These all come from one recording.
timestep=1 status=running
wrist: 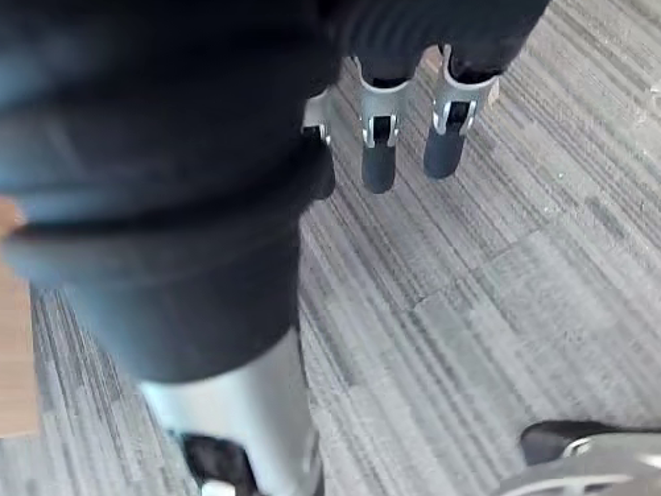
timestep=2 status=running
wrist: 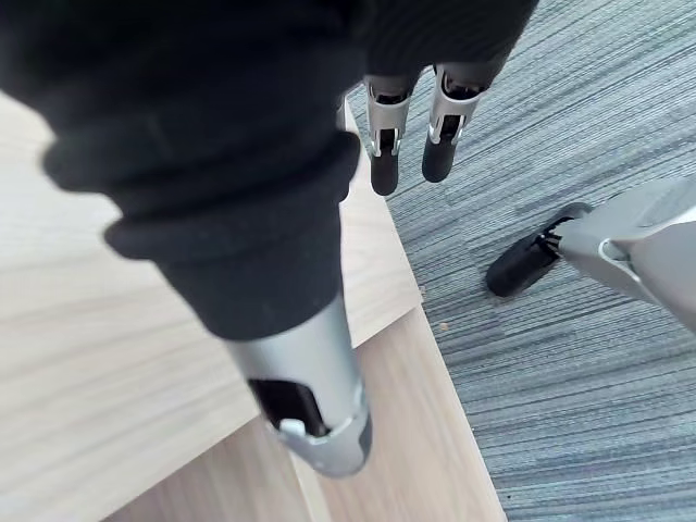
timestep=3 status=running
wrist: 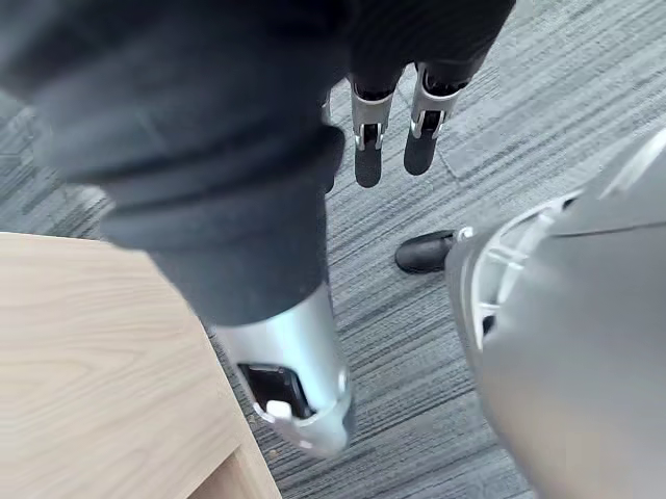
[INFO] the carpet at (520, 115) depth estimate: 53.9cm.
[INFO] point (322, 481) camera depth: 62.0cm.
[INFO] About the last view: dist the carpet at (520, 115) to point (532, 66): 8.6cm.
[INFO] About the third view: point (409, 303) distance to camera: 58.3cm.
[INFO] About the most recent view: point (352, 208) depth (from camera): 61.1cm.
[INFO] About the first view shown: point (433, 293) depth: 57.1cm.
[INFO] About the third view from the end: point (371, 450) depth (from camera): 56.5cm.
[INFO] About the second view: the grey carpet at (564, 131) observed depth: 52.9cm.
